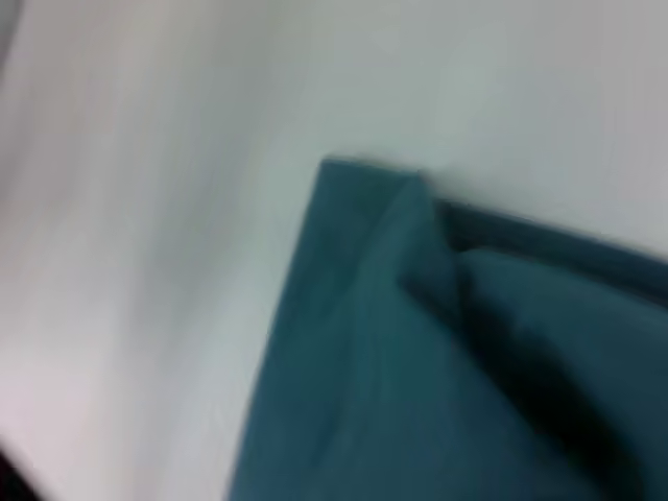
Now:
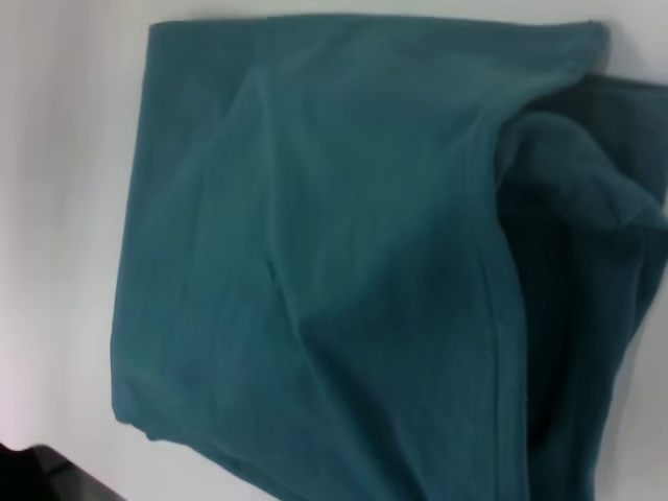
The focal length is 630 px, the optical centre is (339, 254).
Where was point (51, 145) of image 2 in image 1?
[197, 233]
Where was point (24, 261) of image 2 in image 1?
[142, 340]
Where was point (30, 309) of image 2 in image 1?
[138, 392]
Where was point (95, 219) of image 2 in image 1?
[229, 318]
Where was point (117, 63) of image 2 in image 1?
[286, 170]
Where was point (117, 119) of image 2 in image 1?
[275, 224]
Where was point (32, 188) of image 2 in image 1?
[168, 270]
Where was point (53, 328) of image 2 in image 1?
[159, 419]
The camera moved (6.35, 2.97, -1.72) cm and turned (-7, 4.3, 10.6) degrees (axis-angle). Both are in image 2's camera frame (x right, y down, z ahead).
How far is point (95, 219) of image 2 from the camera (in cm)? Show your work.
Same point in image 1: (229, 318)
Lens distortion: small
With the camera's turn undone = (229, 318) rotated by (7, -4.3, -10.6) degrees = (187, 265)
Shift in x = 187 − 95 = 92 px
Pixels from centre = 187 − 339 = -152 px
Depth = (focal length × move right − pixels from centre × move ahead) ÷ shift = (630 × 6.35 − (-152) × (-1.72)) ÷ 92 = (4000.5 − 261.44) ÷ 92 = 3739.06 ÷ 92 = 40.6 cm
